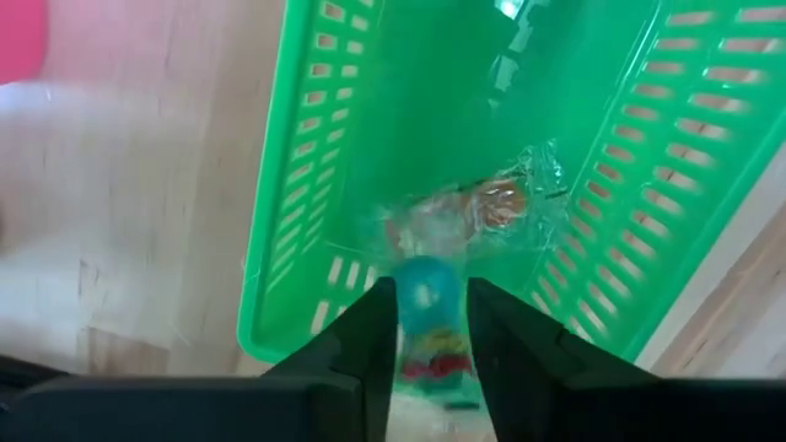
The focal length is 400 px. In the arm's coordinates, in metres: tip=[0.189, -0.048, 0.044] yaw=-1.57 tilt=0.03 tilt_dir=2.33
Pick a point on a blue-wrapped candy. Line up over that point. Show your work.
Blue-wrapped candy: pixel (429, 301)
Going straight down, the gripper lands at: (433, 294)
Offset right in the image ~ -0.002 m
Offset up in the image ~ 0.001 m
Image right, in the arm's axes = (cos(yaw), sin(yaw)) = (cos(-1.57), sin(-1.57)) = (0.001, -1.000)
Image up, in the arm's axes = (-sin(yaw), cos(yaw)) = (1.000, 0.001)
Move = offset right * image right + offset up * image up = -0.002 * (0.001, -1.000) + 0.001 * (1.000, 0.001) = (0.001, 0.002) m
Target = tip + move = (0.189, -0.048) + (0.001, 0.002) = (0.190, -0.046) m
Length of the move = sqrt(0.001**2 + 0.002**2) = 0.002 m
Lined up to begin with (within 0.02 m)? 0.002 < 0.02, so yes
